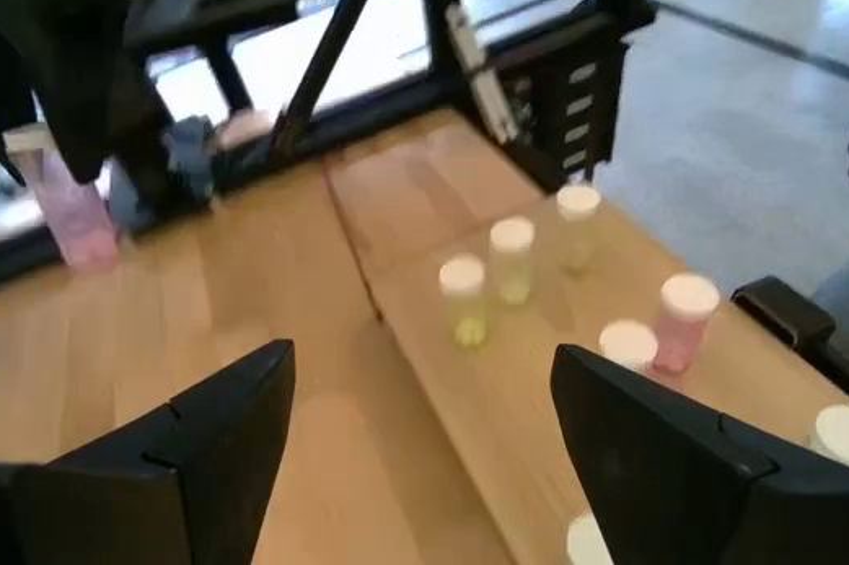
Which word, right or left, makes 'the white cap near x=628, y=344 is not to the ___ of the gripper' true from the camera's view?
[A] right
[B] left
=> B
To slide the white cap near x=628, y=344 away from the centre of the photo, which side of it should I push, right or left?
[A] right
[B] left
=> B
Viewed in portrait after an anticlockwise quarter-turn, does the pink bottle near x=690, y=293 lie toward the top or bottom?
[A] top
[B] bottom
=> A
